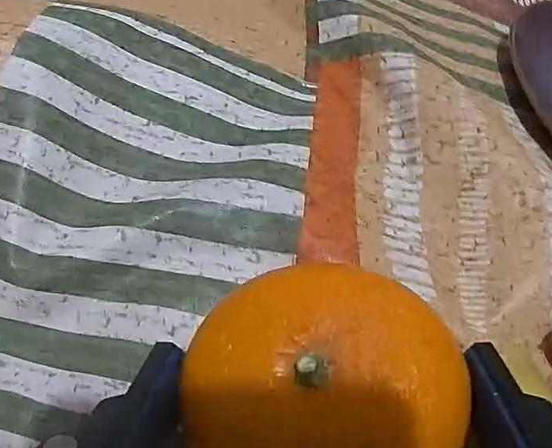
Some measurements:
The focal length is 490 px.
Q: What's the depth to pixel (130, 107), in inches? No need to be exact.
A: Somewhere near 7 inches.
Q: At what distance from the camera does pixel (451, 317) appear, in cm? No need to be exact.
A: I'd say 15 centimeters.
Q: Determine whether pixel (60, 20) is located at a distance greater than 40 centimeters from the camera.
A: Nope.
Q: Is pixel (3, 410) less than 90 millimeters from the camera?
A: Nope.
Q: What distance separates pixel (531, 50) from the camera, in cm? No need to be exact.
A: Around 22 centimeters.
